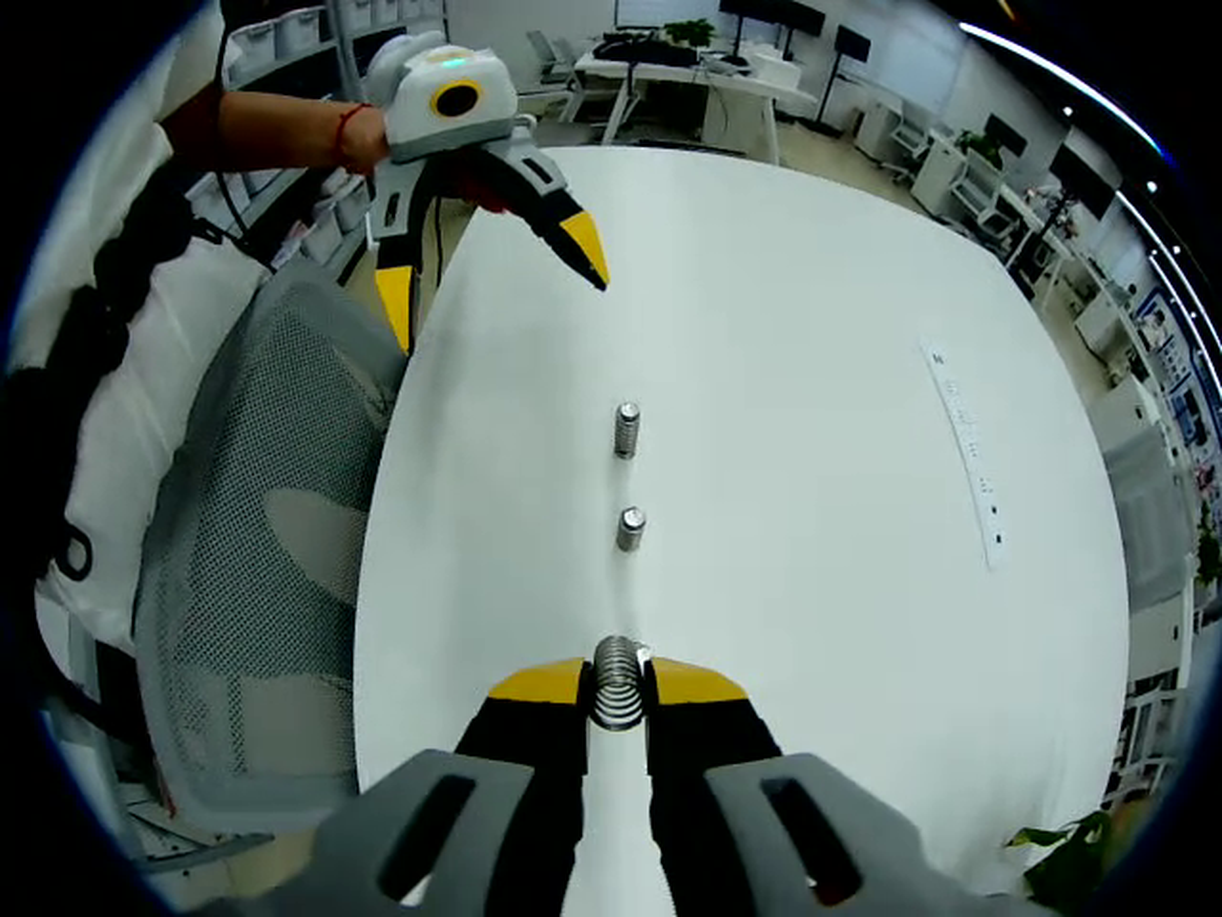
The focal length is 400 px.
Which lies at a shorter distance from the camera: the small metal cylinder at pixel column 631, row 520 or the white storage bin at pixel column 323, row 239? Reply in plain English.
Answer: Weighing the small metal cylinder at pixel column 631, row 520 against the white storage bin at pixel column 323, row 239 for camera distance, the nearer is the small metal cylinder.
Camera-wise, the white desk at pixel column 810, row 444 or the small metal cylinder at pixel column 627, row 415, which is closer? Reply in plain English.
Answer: Comparing the white desk at pixel column 810, row 444 with the small metal cylinder at pixel column 627, row 415, the nearer to the camera is the small metal cylinder.
